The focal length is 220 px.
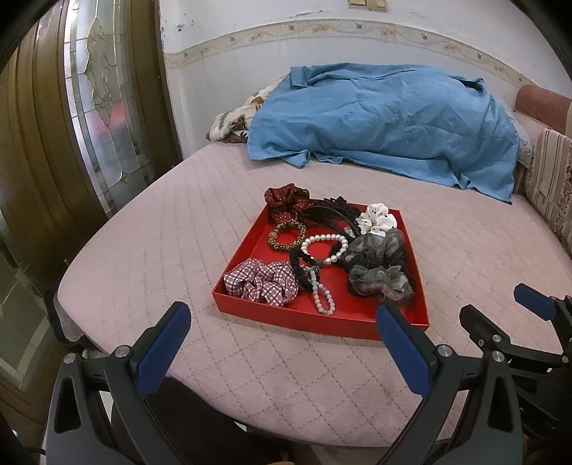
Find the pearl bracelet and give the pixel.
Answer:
(325,246)

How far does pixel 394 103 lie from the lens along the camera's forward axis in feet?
1.685

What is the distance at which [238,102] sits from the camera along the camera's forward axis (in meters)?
0.934

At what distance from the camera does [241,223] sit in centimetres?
39.4

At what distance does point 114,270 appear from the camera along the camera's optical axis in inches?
12.54

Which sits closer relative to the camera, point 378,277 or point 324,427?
point 324,427

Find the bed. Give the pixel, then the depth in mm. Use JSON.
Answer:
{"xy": [150, 250], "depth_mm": 352}

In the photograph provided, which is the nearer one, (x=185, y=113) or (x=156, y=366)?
(x=156, y=366)

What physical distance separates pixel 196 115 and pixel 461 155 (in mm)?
1265

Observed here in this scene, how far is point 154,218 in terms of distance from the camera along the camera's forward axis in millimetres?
440

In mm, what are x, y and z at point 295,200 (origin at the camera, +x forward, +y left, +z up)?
(366, -19, 66)

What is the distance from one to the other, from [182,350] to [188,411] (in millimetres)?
76

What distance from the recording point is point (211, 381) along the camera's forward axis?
18.8 centimetres

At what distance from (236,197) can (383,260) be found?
0.345 meters

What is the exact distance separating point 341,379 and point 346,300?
0.097 meters

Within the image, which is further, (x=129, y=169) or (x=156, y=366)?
(x=129, y=169)

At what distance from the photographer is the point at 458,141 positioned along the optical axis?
0.466 meters

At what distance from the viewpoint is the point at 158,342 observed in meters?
0.072

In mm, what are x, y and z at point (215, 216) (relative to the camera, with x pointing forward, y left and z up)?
(421, 136, 46)
